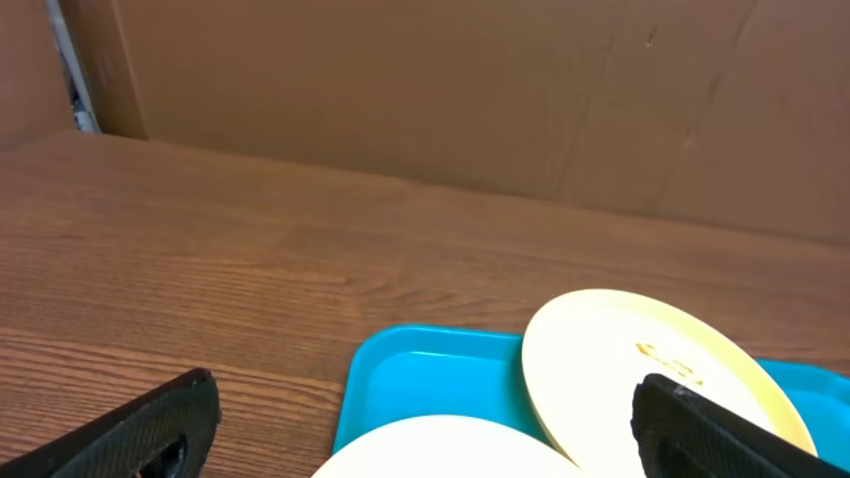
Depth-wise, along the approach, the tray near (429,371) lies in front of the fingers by 6.7 inches.
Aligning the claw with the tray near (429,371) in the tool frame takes 0.1 inches right and 5.9 inches down.
